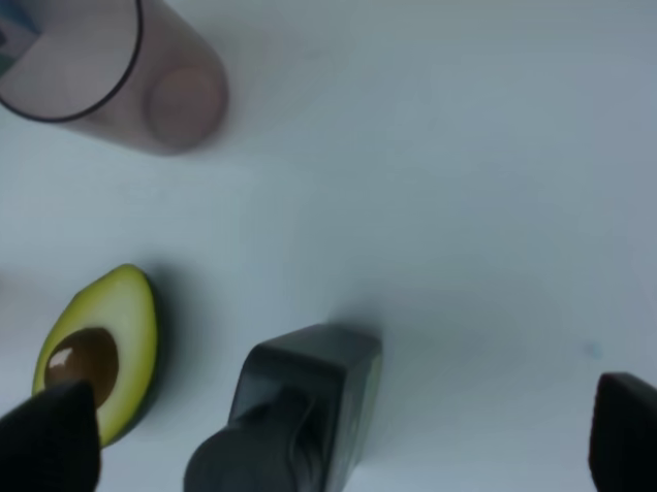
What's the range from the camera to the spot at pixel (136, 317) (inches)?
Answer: Depth: 11.5 in.
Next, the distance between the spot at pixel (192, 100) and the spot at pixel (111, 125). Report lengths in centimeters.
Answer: Around 4.8 cm, point to point.
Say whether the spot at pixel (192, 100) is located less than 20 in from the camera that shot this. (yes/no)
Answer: yes
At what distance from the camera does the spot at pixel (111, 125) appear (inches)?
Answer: The spot at pixel (111, 125) sits about 9.7 in away.
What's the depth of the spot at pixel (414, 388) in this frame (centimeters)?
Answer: 29.7 cm.
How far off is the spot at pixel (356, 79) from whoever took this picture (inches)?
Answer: Somewhere near 12.2 in.
